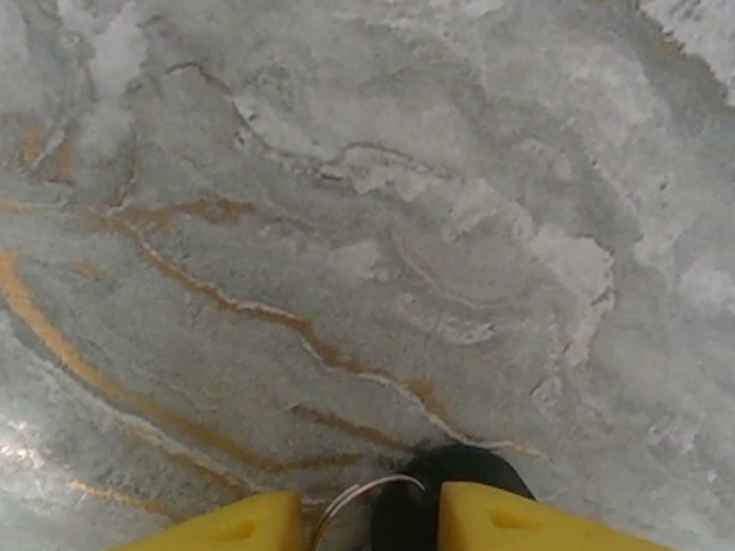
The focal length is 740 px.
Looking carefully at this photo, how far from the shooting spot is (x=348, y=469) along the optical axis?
96 millimetres

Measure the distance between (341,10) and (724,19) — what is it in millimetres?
48

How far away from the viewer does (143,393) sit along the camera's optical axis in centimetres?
9.0

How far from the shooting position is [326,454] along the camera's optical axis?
95 millimetres

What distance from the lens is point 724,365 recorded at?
101 mm

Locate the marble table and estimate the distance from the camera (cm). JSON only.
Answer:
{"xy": [328, 132], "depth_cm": 8.6}

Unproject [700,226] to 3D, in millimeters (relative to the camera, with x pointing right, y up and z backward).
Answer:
(43, 6, -95)

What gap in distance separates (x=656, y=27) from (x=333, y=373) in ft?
0.191

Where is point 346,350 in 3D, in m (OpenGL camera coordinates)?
(-0.003, -0.009, -0.092)

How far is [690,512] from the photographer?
0.106 meters

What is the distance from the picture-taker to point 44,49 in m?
0.079

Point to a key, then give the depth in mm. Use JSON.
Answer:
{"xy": [405, 548], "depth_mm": 98}

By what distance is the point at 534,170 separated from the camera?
3.56 inches

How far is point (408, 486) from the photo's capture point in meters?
0.097

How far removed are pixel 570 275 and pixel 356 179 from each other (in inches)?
1.20

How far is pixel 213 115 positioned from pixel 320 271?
2.2cm
